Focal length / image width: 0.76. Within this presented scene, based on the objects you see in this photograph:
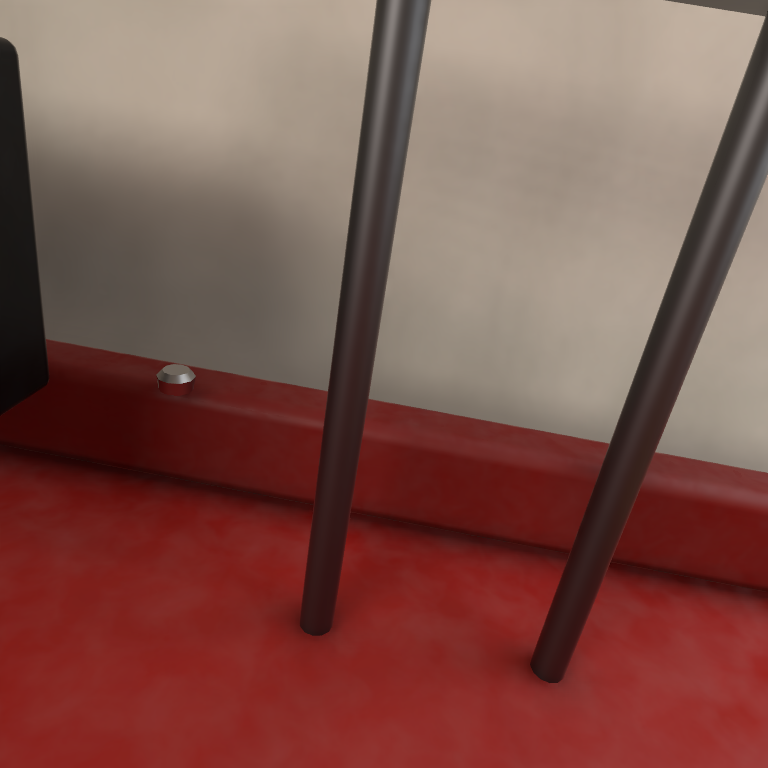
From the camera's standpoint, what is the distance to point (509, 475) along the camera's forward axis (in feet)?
2.15

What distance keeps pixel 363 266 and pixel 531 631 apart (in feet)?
1.35

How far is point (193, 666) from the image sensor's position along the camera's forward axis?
1.636 feet

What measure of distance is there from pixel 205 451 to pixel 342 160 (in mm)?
471

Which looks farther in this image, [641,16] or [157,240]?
[157,240]

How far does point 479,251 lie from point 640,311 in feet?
0.88

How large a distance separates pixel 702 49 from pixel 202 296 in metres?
0.80

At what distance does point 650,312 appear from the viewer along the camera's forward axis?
915 mm

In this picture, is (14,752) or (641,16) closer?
(14,752)

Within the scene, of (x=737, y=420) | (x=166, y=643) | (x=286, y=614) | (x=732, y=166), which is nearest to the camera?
(x=732, y=166)

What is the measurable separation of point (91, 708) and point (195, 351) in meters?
0.66

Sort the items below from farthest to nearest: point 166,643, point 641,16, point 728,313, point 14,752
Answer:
point 728,313, point 641,16, point 166,643, point 14,752

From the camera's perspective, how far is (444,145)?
84.9cm

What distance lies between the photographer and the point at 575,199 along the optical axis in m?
0.86

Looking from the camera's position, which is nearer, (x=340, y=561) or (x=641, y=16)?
(x=340, y=561)

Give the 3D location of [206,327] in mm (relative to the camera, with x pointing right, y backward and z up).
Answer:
(-301, -1006, 96)

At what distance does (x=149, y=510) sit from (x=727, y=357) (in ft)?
2.84

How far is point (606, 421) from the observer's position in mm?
998

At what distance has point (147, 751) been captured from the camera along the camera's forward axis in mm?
431

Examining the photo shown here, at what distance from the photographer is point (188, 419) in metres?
0.67

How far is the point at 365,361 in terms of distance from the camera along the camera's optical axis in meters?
0.43

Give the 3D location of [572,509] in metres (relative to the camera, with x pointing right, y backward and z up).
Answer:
(0.212, -0.666, -0.141)

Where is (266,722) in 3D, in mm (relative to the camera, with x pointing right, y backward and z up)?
(-92, -464, -265)
